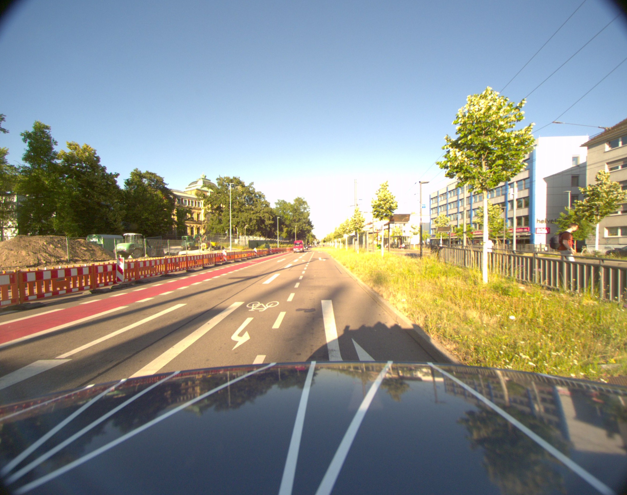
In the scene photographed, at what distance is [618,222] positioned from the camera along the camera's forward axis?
27731 millimetres

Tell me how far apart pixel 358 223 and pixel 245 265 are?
524 inches

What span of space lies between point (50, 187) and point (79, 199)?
211 inches

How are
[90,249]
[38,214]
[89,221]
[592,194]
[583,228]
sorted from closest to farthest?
[592,194]
[90,249]
[583,228]
[38,214]
[89,221]

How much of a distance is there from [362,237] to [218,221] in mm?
59575

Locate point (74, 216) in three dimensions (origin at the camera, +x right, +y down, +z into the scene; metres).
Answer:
(-37.84, -4.88, 36.00)

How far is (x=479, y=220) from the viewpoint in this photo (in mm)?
25865

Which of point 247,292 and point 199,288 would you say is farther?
point 199,288

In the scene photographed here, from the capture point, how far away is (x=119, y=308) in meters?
6.68

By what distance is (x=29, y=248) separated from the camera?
15.4m

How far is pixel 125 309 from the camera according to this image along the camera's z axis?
6449 mm

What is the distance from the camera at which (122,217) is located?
39.1 m

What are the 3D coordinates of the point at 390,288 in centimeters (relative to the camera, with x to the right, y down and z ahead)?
(246, 132, 720)

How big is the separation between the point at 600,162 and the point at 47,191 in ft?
242

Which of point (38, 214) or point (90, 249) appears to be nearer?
point (90, 249)

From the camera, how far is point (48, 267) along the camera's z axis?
48.4ft

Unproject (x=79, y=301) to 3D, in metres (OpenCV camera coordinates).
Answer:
(-8.03, 1.87, 7.78)

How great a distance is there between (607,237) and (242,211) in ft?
239

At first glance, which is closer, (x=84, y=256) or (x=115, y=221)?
(x=84, y=256)

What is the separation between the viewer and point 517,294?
19.3 ft

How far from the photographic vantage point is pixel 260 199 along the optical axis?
6990 centimetres

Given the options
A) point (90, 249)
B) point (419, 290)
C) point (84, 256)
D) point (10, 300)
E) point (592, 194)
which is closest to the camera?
point (419, 290)

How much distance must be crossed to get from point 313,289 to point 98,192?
46.4 meters
